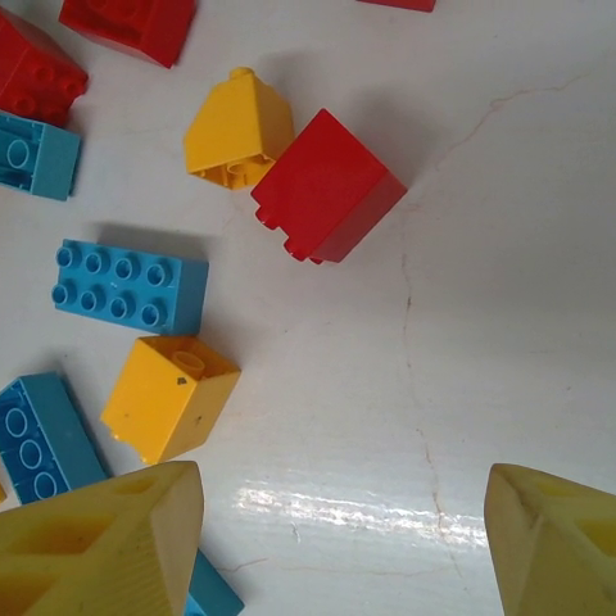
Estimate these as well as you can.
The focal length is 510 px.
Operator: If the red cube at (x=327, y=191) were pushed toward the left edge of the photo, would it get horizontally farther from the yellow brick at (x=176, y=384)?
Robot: No.
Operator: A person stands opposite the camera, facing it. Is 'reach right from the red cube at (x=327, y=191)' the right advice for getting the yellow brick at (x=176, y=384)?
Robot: Yes.
